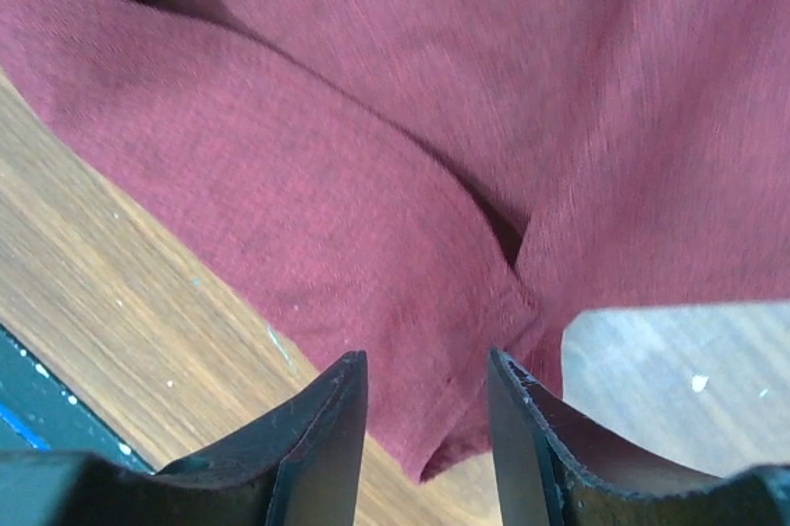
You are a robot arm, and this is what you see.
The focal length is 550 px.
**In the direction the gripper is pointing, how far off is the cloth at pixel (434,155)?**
8 centimetres.

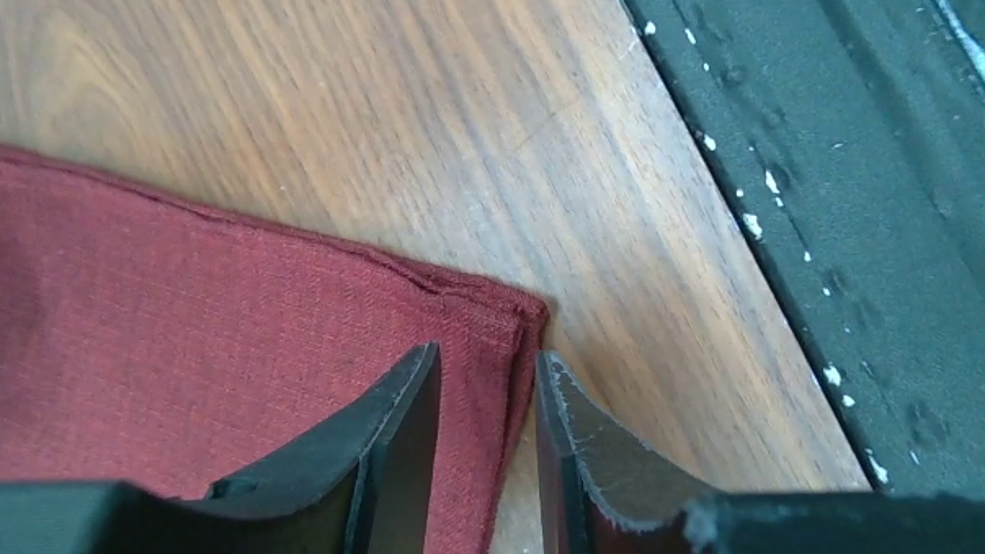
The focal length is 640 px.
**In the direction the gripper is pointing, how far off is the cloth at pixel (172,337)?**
4 centimetres.

